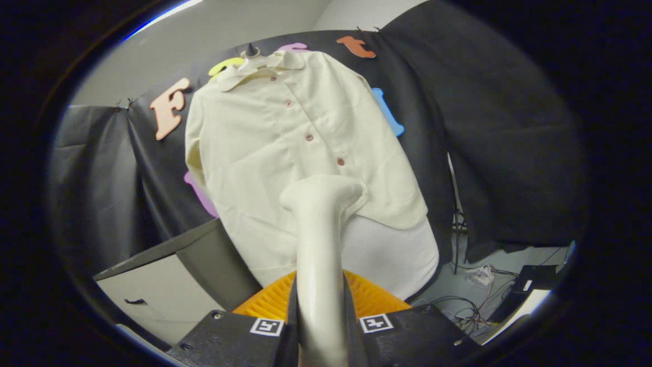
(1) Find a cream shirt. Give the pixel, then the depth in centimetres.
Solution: (295, 149), 34.4 centimeters
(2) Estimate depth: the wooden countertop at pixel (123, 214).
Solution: No wooden countertop in this image
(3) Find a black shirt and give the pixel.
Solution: Not found
